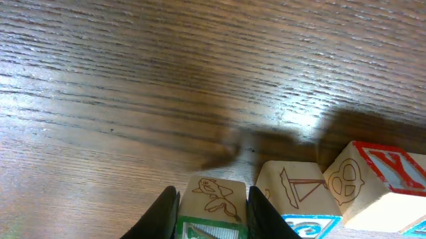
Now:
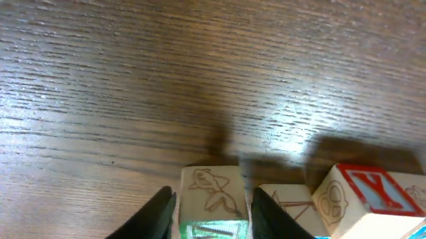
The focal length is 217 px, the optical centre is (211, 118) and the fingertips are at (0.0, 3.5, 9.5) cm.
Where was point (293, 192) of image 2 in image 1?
[302, 169]
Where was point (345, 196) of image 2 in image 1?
[360, 174]
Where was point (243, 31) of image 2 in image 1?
out of view
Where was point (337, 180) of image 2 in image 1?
[353, 158]
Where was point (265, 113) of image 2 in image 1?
[282, 79]
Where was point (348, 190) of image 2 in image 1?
[364, 168]
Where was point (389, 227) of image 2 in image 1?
[407, 208]
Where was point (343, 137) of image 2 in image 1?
[363, 111]
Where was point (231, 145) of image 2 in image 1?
[241, 115]
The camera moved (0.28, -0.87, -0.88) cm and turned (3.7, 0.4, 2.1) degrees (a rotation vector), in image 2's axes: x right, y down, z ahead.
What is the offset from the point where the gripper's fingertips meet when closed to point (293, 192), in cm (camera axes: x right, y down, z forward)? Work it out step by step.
In image 1: (302, 169)
Lens distortion: small
Corrected for the turn = (302, 169) rotated by (-3.7, -0.4, -2.1) degrees = (304, 180)
Disparity in y = 180 − 192 = -12 px
Pixels from centre = 180 − 118 = 62 px
Depth = (focal length × move down − pixels from centre × move ahead) / disparity = (217 × (-0.87) − 62 × (-0.88)) / (-12) = (-188.79 − (-54.56)) / (-12) = -134.23 / (-12) = 11.2 cm
Right of the camera = (x − centre x) × depth / focal length = (293 − 211) × 11.2 / 217 = 4.2 cm
Down from the camera = (y − centre y) × depth / focal length = (192 − 118) × 11.2 / 217 = 3.8 cm
Offset = (right, down, depth) − fingertips = (4.2, 3.8, 11.2) − (0.0, 3.5, 9.5) = (4.2, 0.3, 1.7) cm
Between the fingers? maybe
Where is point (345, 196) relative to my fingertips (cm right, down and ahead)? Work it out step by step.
In image 1: (360, 174)
Lens distortion: small
Corrected for the turn = (360, 174) rotated by (-3.7, -0.4, -2.1) degrees = (363, 183)
Disparity in x = 363 − 345 = 18 px
Pixels from centre = 363 − 211 = 152 px
Depth = (focal length × move right − pixels from centre × move ahead) / disparity = (217 × 0.28 − 152 × (-0.88)) / 18 = (60.76 − (-133.76)) / 18 = 194.52 / 18 = 10.8 cm
Right of the camera = (x − centre x) × depth / focal length = (345 − 211) × 10.8 / 217 = 6.7 cm
Down from the camera = (y − centre y) × depth / focal length = (196 − 118) × 10.8 / 217 = 3.9 cm
Offset = (right, down, depth) − fingertips = (6.7, 3.9, 10.8) − (0.0, 3.5, 9.5) = (6.7, 0.4, 1.3) cm
Between the fingers? no
